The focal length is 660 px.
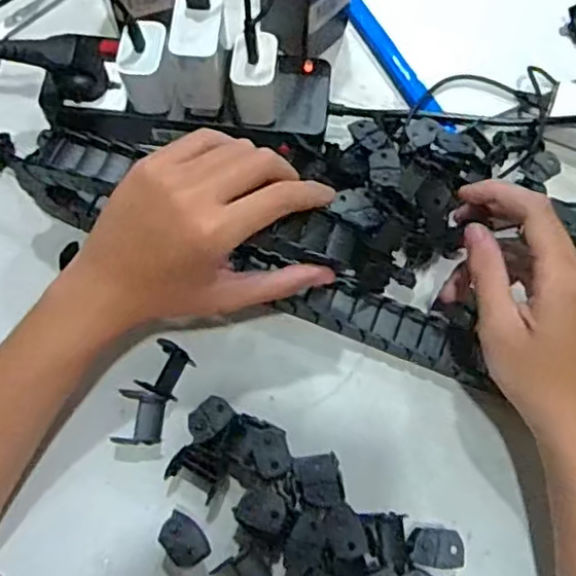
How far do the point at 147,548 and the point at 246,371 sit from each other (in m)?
0.117

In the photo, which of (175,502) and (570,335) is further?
(175,502)

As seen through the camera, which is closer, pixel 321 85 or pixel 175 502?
pixel 175 502

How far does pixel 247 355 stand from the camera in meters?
0.430

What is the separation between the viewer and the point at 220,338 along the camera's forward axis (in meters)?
0.432

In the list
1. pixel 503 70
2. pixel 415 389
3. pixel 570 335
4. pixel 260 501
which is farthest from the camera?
pixel 503 70

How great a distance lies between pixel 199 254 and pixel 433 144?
8.42 inches

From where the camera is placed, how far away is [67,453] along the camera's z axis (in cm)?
40.6

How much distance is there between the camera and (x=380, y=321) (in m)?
0.427

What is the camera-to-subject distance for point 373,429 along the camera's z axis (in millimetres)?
417

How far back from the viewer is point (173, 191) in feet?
1.064

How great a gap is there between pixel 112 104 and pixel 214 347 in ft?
0.600

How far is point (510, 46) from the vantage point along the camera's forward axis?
0.530 m

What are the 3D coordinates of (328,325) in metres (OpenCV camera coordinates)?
(0.026, 0.024, 0.424)

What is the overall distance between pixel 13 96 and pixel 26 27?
70mm

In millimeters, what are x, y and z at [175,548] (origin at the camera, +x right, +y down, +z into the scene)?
(-60, 140, 364)

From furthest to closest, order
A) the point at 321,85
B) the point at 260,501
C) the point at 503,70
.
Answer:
the point at 503,70, the point at 321,85, the point at 260,501

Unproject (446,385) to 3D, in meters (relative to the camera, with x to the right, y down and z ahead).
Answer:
(0.102, 0.062, 0.426)

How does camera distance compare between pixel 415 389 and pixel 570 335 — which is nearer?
pixel 570 335

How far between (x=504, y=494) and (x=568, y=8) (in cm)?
38.6

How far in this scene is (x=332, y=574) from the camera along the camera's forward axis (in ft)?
1.185

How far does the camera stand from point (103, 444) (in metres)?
0.407

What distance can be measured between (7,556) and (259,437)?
6.21 inches
